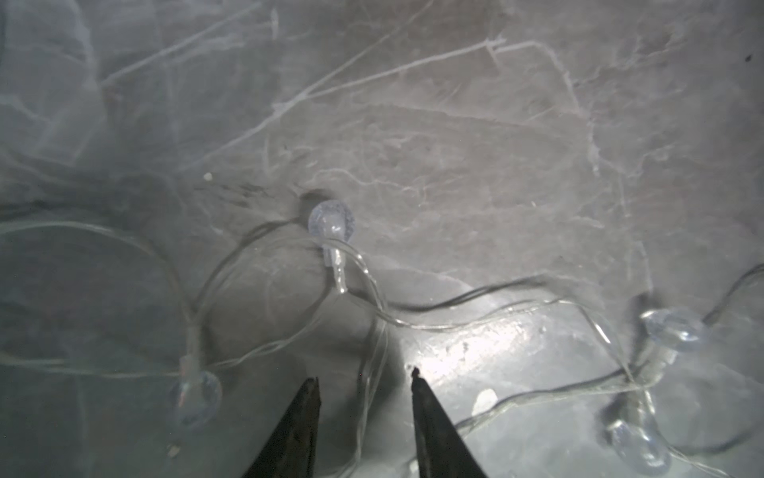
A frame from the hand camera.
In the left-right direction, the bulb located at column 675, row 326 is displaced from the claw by 13.5 cm to the right.
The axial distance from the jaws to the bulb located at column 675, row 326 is 2.7 cm.
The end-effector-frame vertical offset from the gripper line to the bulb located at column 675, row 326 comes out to 0.4 cm up.
